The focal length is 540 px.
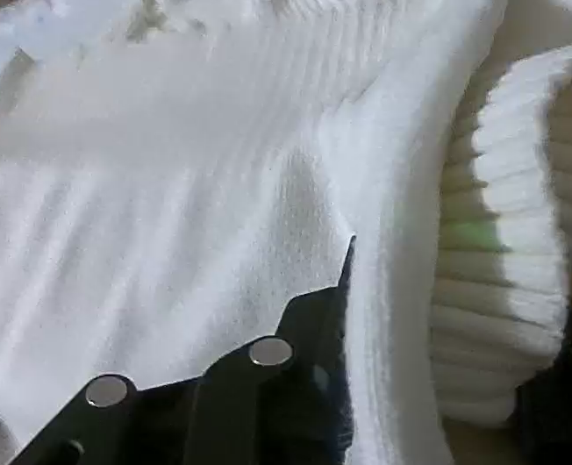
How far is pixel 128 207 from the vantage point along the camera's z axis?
23.0 centimetres

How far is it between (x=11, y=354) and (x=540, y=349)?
234mm

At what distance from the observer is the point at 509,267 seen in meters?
0.084

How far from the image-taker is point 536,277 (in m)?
0.082

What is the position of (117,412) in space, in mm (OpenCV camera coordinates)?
(-26, 28, 76)

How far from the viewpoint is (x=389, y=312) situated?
80 mm

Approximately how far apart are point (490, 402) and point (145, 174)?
187 millimetres

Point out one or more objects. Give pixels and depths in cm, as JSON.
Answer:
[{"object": "ribbed cuff", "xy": [528, 205], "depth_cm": 8.4}]

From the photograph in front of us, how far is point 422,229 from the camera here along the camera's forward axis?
8.7 cm

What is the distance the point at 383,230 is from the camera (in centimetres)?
8.6

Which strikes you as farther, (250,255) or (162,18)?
(162,18)

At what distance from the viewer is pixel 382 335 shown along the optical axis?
3.10 inches

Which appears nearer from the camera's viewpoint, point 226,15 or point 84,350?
point 84,350

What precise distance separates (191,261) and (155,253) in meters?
0.021

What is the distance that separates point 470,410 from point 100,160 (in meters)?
0.219

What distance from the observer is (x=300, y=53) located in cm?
21.7

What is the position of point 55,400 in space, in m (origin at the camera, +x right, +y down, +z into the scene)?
(-0.099, 0.073, 0.206)

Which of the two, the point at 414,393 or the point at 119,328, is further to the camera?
the point at 119,328
